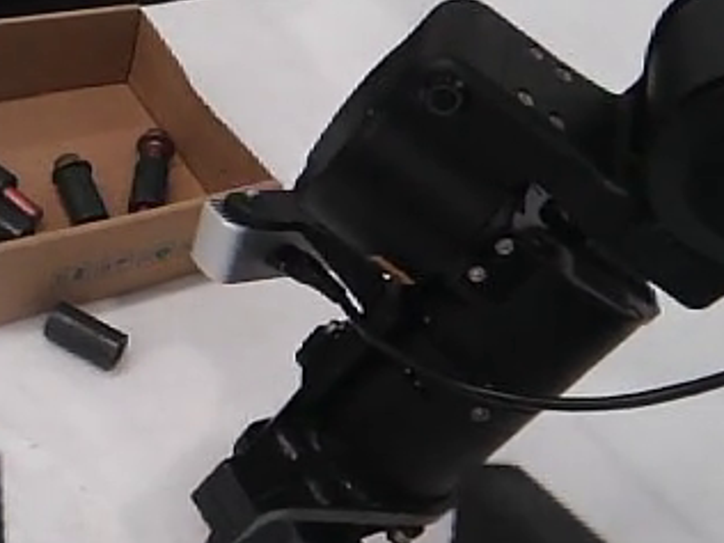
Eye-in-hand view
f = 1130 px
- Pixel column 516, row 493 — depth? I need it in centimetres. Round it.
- 11 cm.
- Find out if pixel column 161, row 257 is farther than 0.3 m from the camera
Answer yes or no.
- Yes.
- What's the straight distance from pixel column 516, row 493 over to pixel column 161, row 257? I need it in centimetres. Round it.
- 42 cm.
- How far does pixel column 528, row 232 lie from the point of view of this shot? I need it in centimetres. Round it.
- 31 cm.
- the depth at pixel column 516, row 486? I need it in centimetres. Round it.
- 11 cm.
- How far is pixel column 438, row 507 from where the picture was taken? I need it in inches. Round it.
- 14 in.
